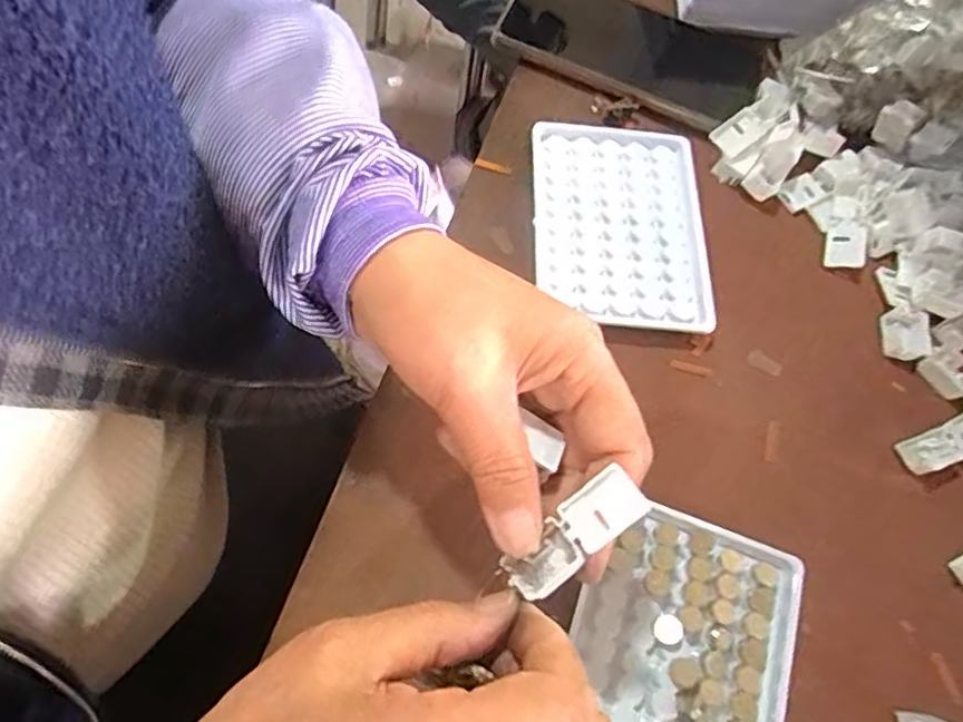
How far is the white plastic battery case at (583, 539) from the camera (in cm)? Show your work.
Endpoints: (509, 587), (633, 482)
True span ≈ 5.8 cm
Span in the image = √((633 − 509)² + (587 − 482)²) = 162 px
Focal length ≈ 650 px
Depth = focal length × true span / span in the image = 650 × 5.8 / 162 = 23.3 cm
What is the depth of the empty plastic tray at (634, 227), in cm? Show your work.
Endpoints: (623, 129), (623, 328)
True span ≈ 11.3 cm
Span in the image = 328 − 129 = 199 px
Depth = focal length × true span / span in the image = 650 × 11.3 / 199 = 36.9 cm
